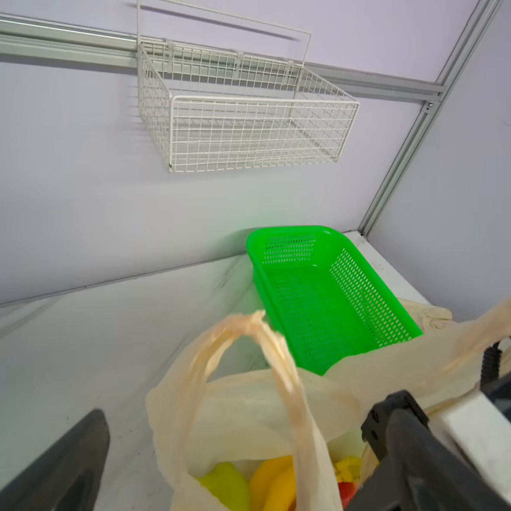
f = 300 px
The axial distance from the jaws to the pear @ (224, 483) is 14.5 cm.
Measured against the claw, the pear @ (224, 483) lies left.
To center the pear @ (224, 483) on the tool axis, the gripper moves 3.0 cm left and 29.7 cm down.
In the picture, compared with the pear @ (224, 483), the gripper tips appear higher.
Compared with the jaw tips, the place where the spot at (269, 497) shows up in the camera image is lower.
